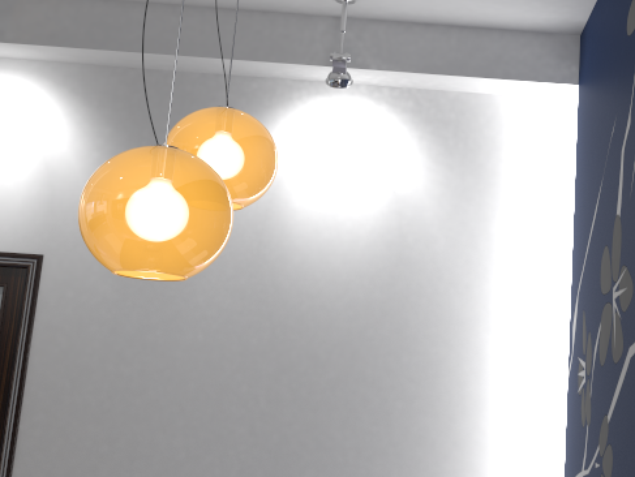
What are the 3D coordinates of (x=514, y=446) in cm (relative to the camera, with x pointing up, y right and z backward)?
(-116, 110, -645)

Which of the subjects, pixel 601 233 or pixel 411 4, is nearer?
pixel 601 233

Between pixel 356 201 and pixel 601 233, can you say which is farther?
pixel 356 201

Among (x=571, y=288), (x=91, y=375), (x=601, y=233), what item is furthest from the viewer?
(x=91, y=375)

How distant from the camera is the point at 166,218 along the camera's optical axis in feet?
8.68

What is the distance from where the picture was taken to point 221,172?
351 centimetres

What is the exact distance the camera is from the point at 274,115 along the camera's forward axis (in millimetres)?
6844

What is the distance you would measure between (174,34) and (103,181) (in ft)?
13.5

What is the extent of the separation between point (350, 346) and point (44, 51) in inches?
95.4

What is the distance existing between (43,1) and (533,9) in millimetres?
2780

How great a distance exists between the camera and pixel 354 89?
6.84 metres

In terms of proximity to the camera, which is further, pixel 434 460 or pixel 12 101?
pixel 12 101

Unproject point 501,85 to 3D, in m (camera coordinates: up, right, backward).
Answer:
(0.89, 1.06, -6.60)

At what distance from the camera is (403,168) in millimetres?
6742

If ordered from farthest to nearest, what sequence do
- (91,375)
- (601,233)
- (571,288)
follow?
(91,375)
(571,288)
(601,233)

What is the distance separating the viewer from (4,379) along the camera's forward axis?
6.71 m

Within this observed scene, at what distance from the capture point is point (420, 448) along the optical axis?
21.3 feet

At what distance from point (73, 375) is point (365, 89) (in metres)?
2.31

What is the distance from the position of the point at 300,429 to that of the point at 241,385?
410 millimetres

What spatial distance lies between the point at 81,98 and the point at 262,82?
1.05 metres

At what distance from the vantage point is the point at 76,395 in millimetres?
6650

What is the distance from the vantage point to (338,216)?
22.0 ft

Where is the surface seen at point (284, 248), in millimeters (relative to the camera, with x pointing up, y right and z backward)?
(-53, -182, -6712)
